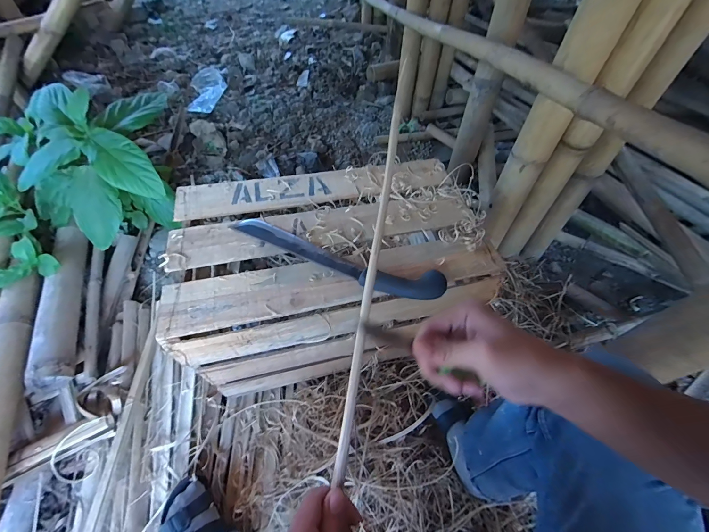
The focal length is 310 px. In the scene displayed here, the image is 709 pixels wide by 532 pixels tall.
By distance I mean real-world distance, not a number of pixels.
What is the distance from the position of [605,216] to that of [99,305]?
1703 mm

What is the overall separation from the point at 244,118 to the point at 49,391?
1238 millimetres

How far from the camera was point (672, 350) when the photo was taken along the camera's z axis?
0.47 metres

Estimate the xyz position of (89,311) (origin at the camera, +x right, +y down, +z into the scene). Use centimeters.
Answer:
(-68.8, 11.8, 79.3)

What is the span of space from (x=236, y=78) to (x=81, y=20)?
955mm

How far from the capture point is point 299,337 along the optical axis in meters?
0.55

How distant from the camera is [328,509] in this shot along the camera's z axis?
226 mm

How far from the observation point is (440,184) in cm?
67.1

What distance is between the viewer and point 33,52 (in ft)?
3.90

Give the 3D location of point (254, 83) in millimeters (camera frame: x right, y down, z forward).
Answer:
(-531, -971, 1625)

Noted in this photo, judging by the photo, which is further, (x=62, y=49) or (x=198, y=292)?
(x=62, y=49)

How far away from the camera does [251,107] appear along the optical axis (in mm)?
1470

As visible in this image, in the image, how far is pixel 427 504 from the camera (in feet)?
2.02

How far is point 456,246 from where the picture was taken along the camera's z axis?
0.56 m

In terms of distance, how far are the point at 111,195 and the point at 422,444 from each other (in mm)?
970

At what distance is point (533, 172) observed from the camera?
2.306ft

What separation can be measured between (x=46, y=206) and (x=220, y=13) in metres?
2.10

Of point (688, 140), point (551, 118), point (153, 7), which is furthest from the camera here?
point (153, 7)

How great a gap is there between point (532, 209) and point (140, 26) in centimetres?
246.8

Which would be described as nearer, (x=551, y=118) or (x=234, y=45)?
(x=551, y=118)

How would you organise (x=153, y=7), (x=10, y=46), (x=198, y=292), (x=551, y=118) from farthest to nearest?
(x=153, y=7) > (x=10, y=46) > (x=551, y=118) > (x=198, y=292)

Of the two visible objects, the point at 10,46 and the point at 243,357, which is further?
the point at 10,46

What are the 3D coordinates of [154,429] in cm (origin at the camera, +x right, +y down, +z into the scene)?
(-45.0, 36.8, 68.7)
